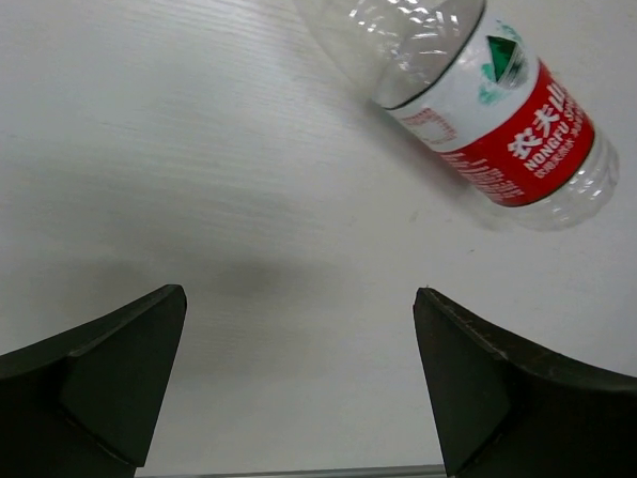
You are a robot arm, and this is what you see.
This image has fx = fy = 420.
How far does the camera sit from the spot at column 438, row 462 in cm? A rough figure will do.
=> 34 cm.
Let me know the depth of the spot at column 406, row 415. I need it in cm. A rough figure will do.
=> It's 31 cm away.
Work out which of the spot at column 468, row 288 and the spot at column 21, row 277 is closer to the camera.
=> The spot at column 21, row 277 is the nearer one.
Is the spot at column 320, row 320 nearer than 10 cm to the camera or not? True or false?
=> False.
